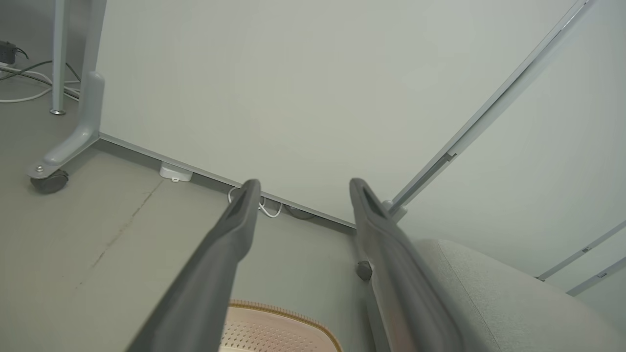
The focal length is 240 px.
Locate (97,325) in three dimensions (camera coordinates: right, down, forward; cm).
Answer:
(-39.1, 28.5, 40.6)

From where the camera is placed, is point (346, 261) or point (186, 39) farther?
point (346, 261)

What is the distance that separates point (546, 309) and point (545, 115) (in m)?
0.570

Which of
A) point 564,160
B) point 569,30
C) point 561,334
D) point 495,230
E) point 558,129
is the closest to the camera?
point 561,334

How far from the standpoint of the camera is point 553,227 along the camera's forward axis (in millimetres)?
1044

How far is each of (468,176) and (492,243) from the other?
1.558 feet

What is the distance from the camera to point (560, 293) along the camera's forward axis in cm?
70.4

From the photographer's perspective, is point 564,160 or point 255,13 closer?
point 255,13

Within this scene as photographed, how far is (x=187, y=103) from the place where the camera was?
2.042ft

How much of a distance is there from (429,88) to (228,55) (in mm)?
541

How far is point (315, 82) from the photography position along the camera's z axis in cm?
62.3

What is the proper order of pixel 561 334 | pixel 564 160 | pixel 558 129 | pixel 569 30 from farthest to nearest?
pixel 564 160, pixel 558 129, pixel 569 30, pixel 561 334

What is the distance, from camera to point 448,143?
2.535 ft

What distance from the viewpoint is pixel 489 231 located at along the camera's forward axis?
3.384ft

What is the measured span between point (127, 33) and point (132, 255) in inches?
20.01

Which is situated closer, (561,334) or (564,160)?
(561,334)

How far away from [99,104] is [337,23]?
641 mm

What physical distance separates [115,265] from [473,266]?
0.806 meters

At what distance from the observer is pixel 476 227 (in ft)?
3.321

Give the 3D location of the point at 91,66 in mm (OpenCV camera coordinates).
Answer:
(-538, -249, 551)

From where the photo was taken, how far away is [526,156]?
0.813m

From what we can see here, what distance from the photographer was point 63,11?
57.9cm

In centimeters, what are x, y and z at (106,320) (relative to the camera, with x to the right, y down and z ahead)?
(-38.4, 28.3, 41.9)
